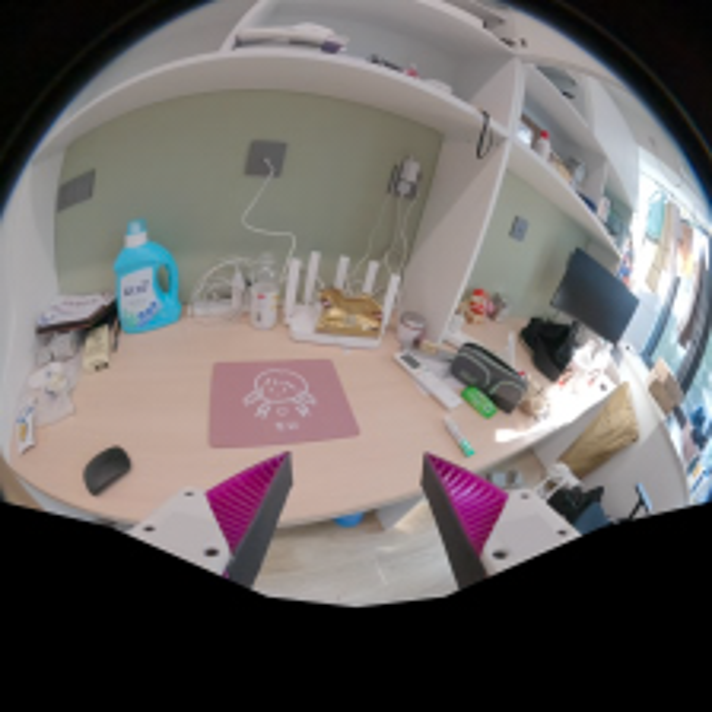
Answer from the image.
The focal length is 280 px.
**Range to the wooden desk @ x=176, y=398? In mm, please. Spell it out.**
Four hundred thirty millimetres

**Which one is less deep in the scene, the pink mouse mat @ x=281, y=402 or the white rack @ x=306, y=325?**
The pink mouse mat

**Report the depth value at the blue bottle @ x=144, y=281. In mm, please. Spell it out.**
Four hundred seventy-seven millimetres

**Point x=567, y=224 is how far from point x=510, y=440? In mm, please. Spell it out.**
One thousand one hundred fifty-one millimetres

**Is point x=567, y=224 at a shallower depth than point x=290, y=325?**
No

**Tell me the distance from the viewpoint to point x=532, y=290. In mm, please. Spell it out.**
One thousand one hundred twenty-three millimetres

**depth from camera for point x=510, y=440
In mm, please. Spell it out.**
Five hundred forty millimetres

